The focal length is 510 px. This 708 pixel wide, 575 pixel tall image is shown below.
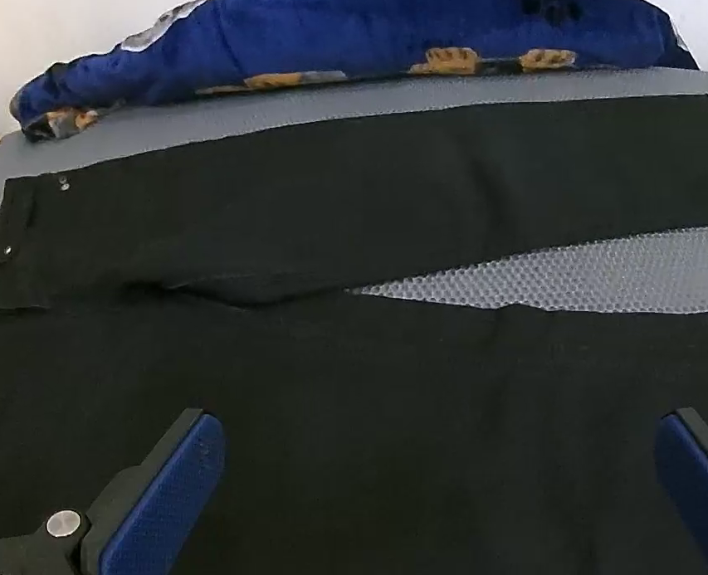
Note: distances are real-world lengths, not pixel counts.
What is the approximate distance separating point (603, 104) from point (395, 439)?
1.207 ft

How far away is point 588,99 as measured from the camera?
0.428 meters

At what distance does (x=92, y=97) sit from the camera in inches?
21.85

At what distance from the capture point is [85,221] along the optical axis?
0.421 m

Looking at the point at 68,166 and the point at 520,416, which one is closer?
the point at 520,416

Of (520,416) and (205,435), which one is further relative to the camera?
(520,416)

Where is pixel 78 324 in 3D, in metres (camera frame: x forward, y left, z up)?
(0.333, 0.202, -0.028)

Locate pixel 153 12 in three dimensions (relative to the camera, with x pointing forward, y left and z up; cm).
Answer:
(57.5, 28.3, 35.6)

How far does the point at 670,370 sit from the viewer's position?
236 mm

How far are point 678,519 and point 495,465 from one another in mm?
94

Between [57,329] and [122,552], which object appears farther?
[57,329]

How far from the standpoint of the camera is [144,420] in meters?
0.276

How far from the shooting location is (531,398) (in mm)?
245

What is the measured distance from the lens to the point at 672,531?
18.1cm

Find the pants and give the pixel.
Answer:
[442, 389]

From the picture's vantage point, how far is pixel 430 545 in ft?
0.676

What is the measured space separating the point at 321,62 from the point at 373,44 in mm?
57

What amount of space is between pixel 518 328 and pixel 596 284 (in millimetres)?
62
